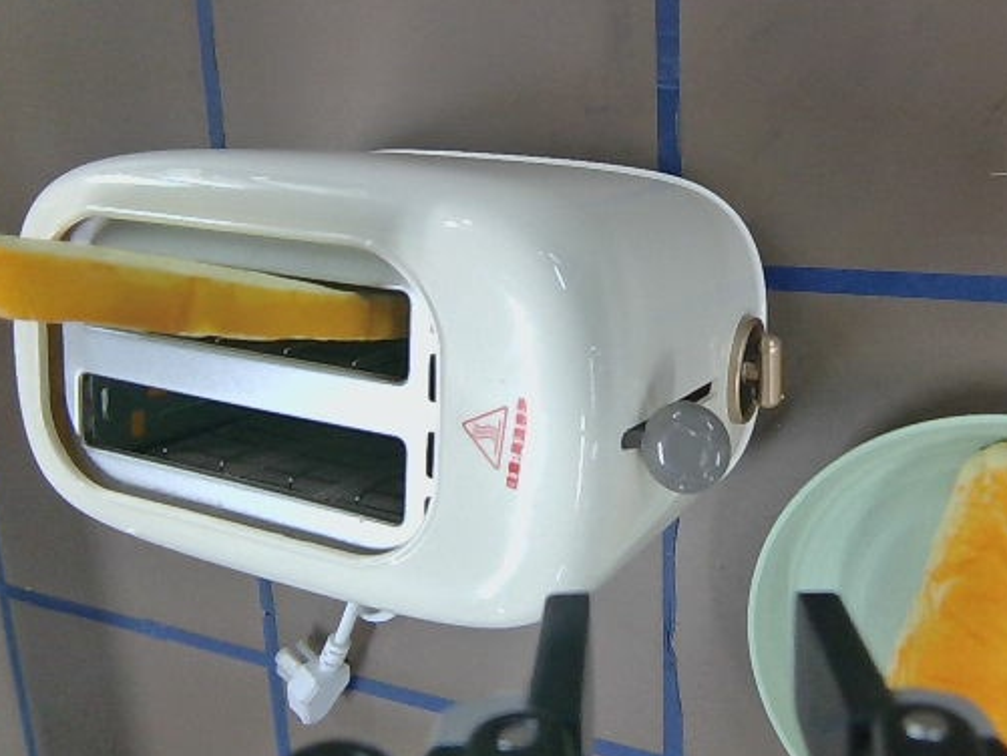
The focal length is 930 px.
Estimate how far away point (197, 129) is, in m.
0.478
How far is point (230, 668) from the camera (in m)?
0.555
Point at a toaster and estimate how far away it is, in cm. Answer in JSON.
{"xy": [463, 471], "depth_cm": 24.7}
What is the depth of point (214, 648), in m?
0.558
